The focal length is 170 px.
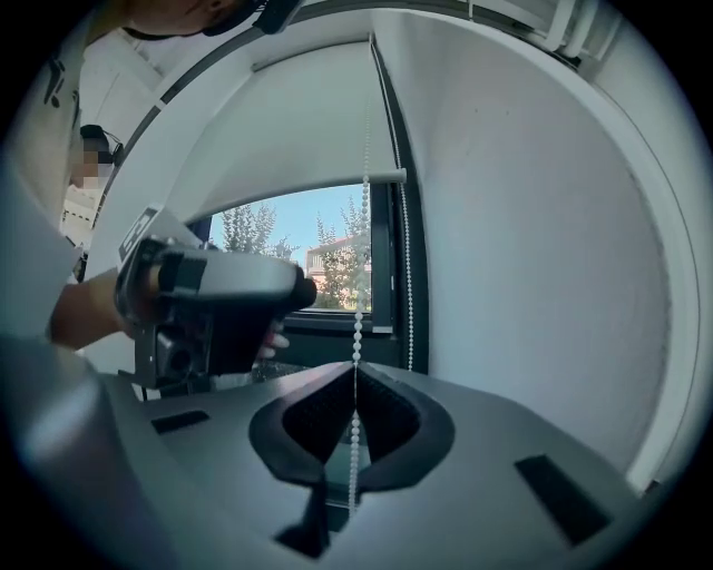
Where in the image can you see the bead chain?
(361, 286)

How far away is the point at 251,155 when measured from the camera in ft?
0.984

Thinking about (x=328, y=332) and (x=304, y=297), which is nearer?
(x=304, y=297)

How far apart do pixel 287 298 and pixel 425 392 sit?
8.8 cm

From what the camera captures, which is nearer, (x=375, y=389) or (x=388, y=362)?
(x=375, y=389)

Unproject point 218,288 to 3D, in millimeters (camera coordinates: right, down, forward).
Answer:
(-81, 4, 82)

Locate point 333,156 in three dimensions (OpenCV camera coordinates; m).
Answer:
(-0.044, -0.232, 0.265)

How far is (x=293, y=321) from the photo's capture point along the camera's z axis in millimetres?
289

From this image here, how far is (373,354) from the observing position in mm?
273

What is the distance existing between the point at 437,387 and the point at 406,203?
0.843 feet

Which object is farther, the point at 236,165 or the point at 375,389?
the point at 236,165

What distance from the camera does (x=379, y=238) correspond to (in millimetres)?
285

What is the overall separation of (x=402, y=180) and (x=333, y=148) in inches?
5.96

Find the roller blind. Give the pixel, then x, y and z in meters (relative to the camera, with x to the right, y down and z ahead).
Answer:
[277, 134], at (-0.191, -0.355, 0.302)

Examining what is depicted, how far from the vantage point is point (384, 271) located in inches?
10.82

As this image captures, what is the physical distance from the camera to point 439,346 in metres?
0.192

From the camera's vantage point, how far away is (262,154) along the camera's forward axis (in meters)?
0.294

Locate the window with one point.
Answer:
[322, 241]

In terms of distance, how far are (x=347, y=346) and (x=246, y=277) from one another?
22.8cm

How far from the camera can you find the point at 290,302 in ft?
0.325
